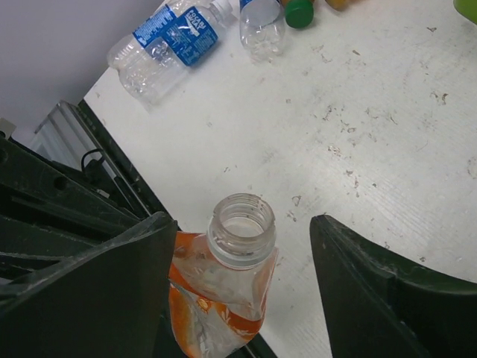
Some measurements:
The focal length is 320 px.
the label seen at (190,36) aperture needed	6.7 centimeters
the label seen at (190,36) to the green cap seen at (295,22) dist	16.1 centimeters
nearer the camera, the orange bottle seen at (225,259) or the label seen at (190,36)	the orange bottle
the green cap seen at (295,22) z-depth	46.1 centimeters
